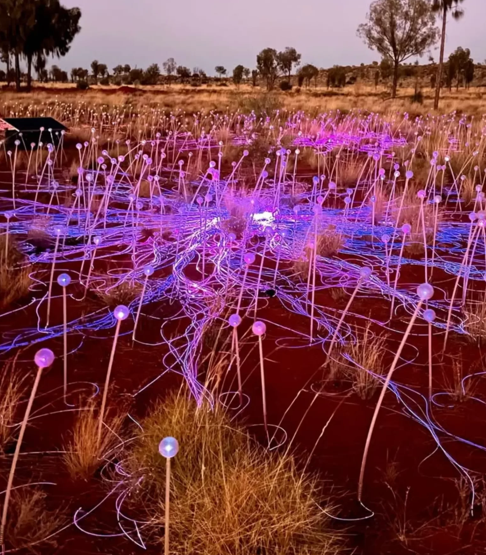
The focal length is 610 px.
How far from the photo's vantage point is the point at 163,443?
160 cm

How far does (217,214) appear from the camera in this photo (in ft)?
21.2

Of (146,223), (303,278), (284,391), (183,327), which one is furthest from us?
(146,223)

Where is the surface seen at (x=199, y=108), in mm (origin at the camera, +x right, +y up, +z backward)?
(-1503, 5843, -20734)

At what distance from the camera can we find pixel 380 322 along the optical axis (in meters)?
4.08

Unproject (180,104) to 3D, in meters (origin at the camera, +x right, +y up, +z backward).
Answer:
(-2.40, 6.63, -23.00)

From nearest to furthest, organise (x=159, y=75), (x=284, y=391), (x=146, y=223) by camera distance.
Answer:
(x=284, y=391), (x=146, y=223), (x=159, y=75)

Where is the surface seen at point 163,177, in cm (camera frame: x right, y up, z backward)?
(-116, 146, -887)

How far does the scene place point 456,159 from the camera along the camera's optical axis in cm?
974

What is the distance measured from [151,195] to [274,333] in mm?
2564

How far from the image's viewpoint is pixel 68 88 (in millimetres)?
40574

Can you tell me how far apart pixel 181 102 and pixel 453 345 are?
22.0m

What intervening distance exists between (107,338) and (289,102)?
21.0 m

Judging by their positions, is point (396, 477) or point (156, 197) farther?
point (156, 197)

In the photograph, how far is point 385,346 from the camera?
3711 mm

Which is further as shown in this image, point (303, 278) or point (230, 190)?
point (230, 190)

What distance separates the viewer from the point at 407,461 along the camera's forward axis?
258 cm

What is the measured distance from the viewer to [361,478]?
234cm

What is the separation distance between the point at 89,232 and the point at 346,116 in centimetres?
1214

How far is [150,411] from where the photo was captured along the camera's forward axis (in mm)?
2910

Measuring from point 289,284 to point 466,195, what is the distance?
164 inches

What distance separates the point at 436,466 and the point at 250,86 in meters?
55.4

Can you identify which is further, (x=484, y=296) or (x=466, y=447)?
(x=484, y=296)
